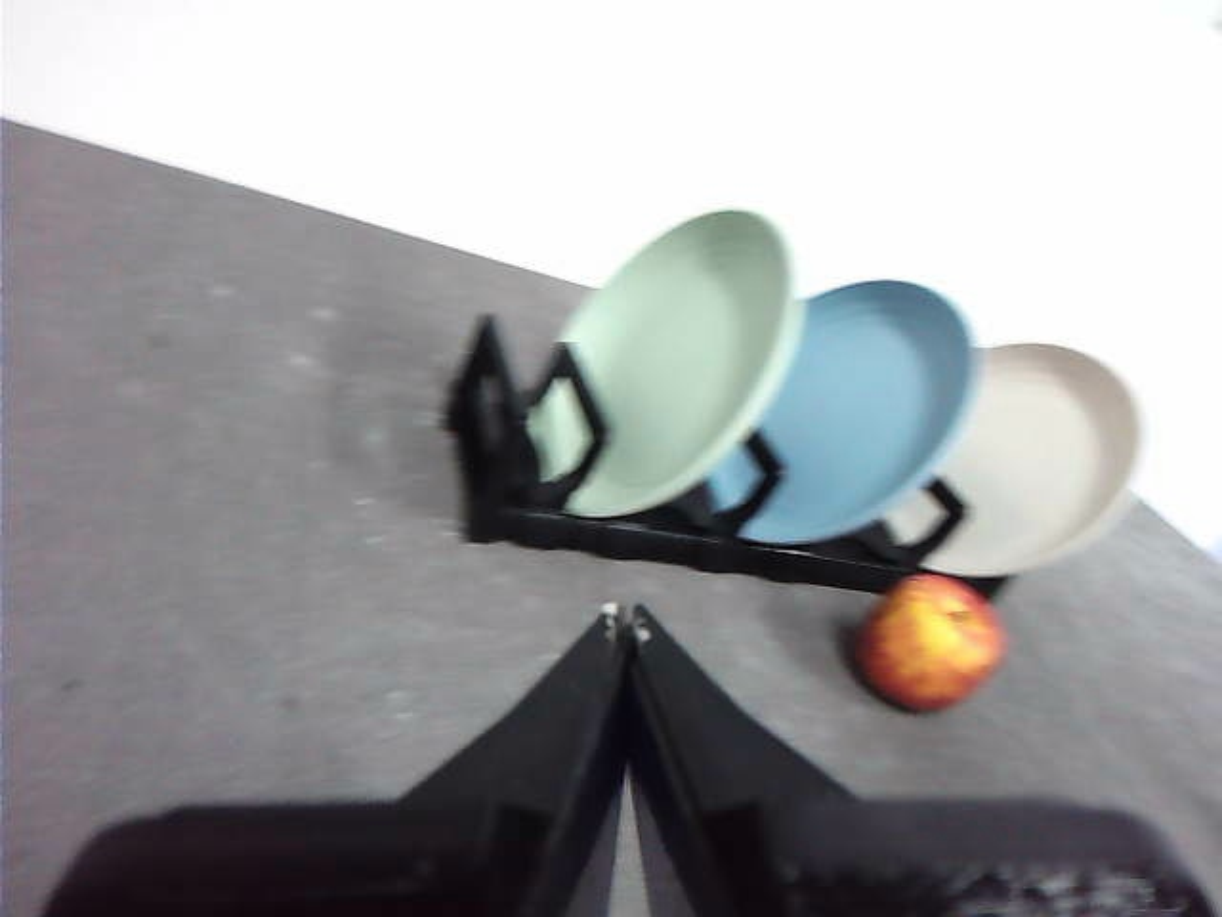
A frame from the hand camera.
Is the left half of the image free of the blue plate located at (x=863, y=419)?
yes
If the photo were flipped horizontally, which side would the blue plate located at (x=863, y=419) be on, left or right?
left
